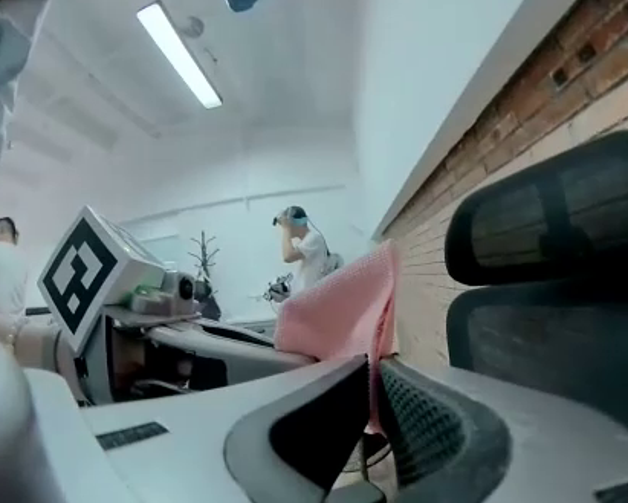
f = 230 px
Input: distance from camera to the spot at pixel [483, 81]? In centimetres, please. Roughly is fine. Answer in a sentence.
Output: Relative to the camera, the spot at pixel [483, 81] sits at a depth of 35 cm.
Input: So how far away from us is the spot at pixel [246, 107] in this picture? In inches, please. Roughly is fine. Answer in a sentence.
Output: The spot at pixel [246, 107] appears at a camera distance of 112 in.
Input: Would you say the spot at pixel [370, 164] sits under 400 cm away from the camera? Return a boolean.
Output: true
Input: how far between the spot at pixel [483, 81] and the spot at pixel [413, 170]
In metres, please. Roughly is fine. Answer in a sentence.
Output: Taking depth into account, the spot at pixel [483, 81] and the spot at pixel [413, 170] are 0.52 m apart.
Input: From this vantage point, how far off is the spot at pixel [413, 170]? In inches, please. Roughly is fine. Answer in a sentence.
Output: Seen from the camera, the spot at pixel [413, 170] lies at a depth of 34 in.
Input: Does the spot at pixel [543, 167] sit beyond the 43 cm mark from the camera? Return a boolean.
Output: false
